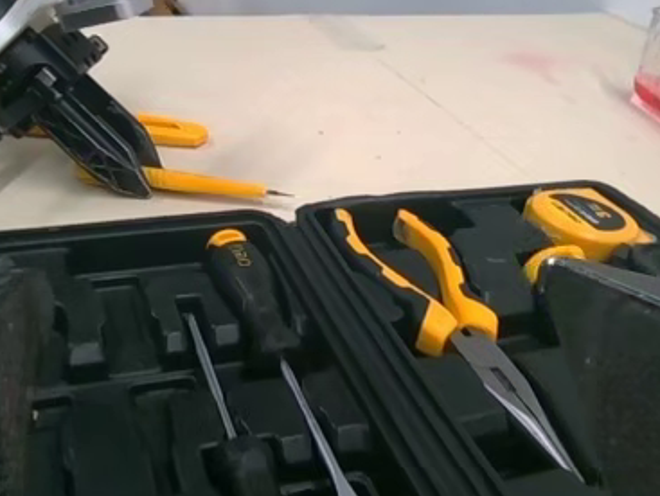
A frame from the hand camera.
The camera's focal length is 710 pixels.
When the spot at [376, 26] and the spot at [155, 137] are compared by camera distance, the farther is the spot at [376, 26].
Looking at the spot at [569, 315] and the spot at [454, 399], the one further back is the spot at [454, 399].
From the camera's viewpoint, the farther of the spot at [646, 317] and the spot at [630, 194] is the spot at [630, 194].
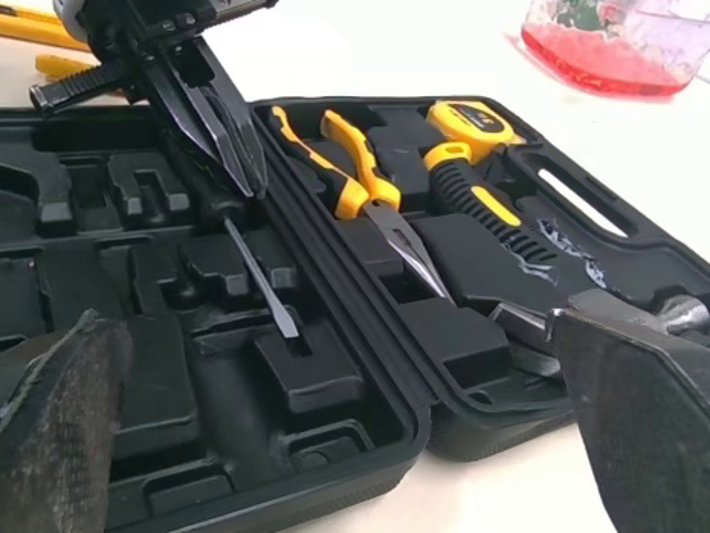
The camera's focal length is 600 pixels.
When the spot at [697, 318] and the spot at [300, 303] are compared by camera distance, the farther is the spot at [697, 318].
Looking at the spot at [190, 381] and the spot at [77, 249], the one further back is the spot at [77, 249].
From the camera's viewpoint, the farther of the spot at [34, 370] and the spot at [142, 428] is the spot at [142, 428].
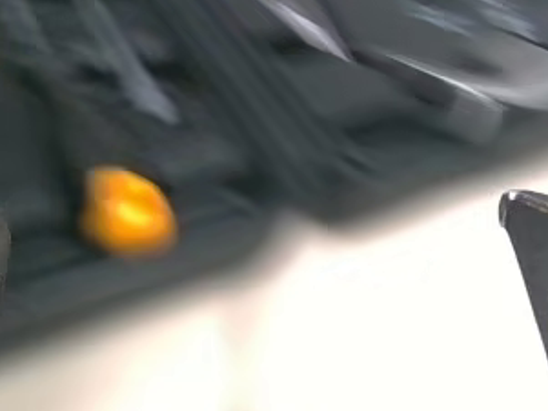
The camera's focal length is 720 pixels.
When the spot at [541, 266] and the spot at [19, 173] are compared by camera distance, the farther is the spot at [19, 173].
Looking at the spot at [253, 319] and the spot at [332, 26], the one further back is the spot at [332, 26].
